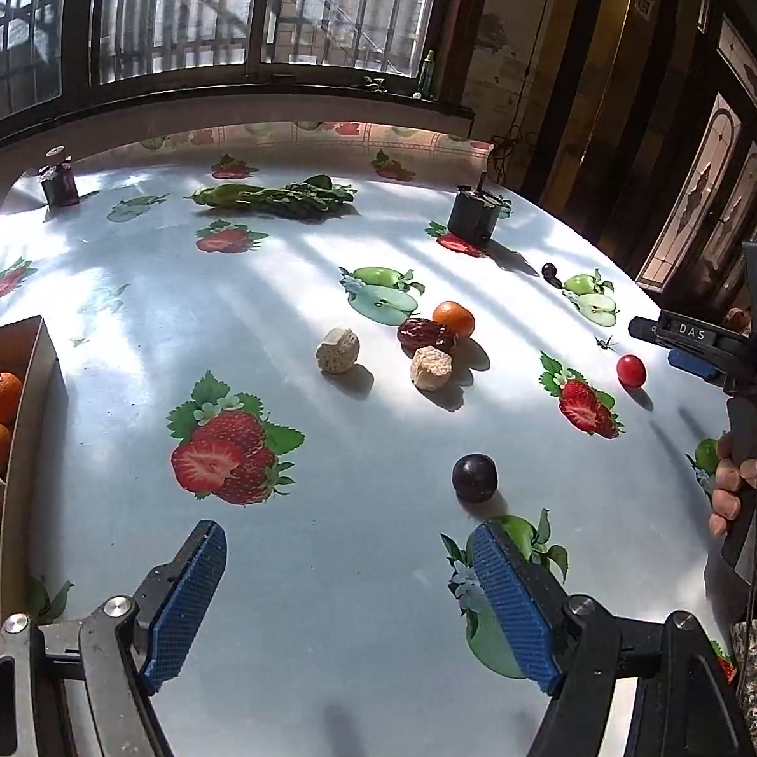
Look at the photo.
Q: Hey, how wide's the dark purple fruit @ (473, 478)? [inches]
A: Somewhere near 1.0in.
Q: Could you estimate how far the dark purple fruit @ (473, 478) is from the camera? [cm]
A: It's roughly 19.9cm from the lens.
